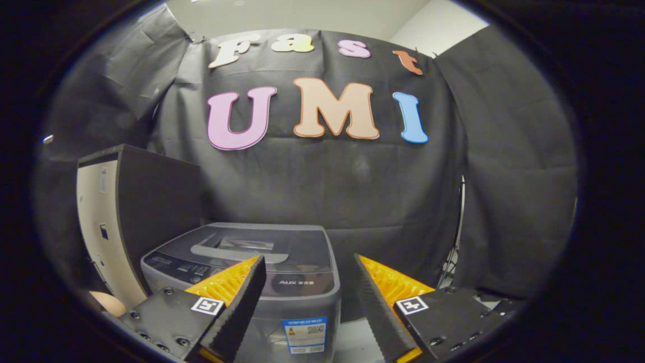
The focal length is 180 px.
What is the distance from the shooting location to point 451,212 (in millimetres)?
723

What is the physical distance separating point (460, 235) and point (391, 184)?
580 millimetres

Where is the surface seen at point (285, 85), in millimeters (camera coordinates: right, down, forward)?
(-144, -447, 637)

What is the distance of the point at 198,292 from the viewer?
6.8 cm

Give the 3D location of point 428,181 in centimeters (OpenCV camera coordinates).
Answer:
(44.7, -0.3, 68.7)

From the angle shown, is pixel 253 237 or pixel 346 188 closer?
pixel 253 237

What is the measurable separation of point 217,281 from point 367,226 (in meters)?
0.611

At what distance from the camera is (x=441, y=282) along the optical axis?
2.352 feet

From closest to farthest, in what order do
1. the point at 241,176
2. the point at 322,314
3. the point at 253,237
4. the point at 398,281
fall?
the point at 398,281 → the point at 322,314 → the point at 253,237 → the point at 241,176

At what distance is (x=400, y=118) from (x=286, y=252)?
72.2 cm

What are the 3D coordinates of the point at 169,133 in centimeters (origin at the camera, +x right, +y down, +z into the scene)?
(-61.0, -23.3, 52.9)

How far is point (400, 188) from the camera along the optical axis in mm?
670

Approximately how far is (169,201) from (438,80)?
142.3 cm

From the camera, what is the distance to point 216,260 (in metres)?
0.248

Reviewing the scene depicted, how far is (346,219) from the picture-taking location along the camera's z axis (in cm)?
63.3

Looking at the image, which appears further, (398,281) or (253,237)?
(253,237)

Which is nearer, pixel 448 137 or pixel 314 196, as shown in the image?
pixel 314 196

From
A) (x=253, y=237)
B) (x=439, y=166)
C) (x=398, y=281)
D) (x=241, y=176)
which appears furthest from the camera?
(x=439, y=166)

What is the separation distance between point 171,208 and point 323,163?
1.634 ft

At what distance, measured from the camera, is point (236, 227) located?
442 millimetres

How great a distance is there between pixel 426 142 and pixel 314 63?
2.092 feet

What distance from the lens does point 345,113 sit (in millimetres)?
660

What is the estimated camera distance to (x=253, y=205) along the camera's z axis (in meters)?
0.593
